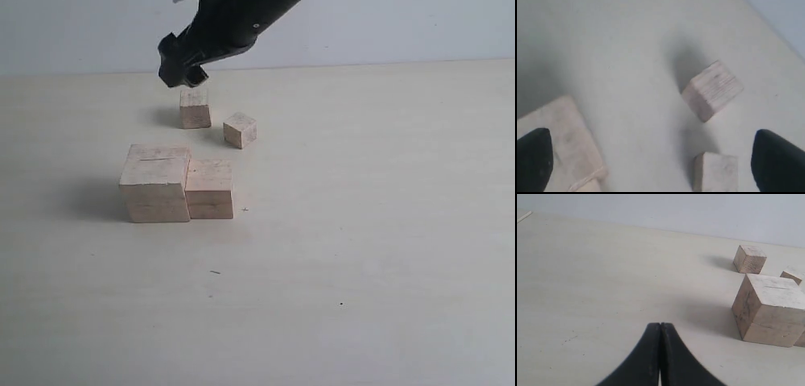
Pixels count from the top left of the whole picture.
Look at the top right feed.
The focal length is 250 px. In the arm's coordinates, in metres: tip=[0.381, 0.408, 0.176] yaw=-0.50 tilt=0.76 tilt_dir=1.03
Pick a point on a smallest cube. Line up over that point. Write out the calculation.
Smallest cube: pixel (714, 171)
Going straight down, the gripper lands at: (641, 169)
Offset right in the image ≈ 0.079 m
Offset up in the image ≈ -0.003 m
Image right, in the arm's axes = (cos(yaw), sin(yaw)) = (cos(-0.50), sin(-0.50)) = (0.878, -0.479)
Image up, in the arm's axes = (-sin(yaw), cos(yaw)) = (0.479, 0.878)
Move = offset right × image right + offset up × image up = 0.079 × (0.878, -0.479) + (-0.003) × (0.479, 0.878) = (0.068, -0.040) m
Goal = tip + move = (0.381, 0.408) + (0.068, -0.040) = (0.449, 0.368) m
Distance to move = √(0.068² + (-0.040)²) = 0.079 m
Lined up before moving (within 0.02 m)? 0.079 ≥ 0.02, so no
